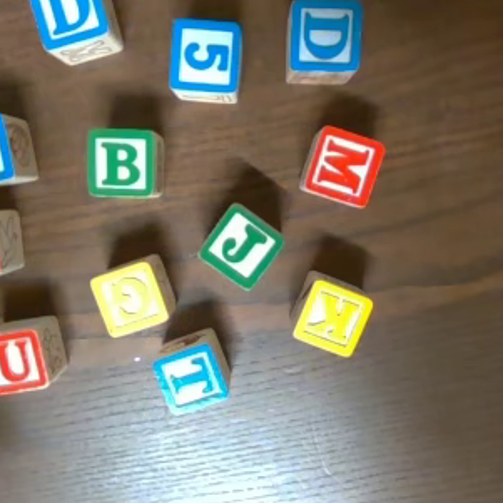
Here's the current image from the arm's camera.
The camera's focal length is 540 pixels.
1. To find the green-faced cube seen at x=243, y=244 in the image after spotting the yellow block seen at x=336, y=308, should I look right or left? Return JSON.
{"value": "left"}
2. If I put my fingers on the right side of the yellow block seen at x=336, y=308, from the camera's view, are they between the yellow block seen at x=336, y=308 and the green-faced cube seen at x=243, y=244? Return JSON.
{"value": "no"}
